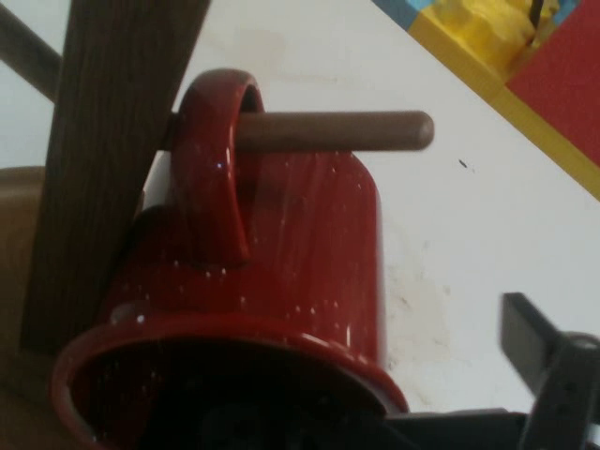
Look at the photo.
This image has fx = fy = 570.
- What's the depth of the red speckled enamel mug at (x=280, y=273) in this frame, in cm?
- Approx. 14.1 cm
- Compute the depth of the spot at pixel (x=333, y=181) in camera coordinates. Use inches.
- Approx. 6.7 in
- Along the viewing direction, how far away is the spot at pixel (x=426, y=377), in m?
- Approx. 0.309 m
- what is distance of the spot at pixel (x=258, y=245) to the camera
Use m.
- Approx. 0.144 m
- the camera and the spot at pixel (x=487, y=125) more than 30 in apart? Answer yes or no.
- No
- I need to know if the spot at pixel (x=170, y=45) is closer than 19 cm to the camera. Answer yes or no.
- Yes
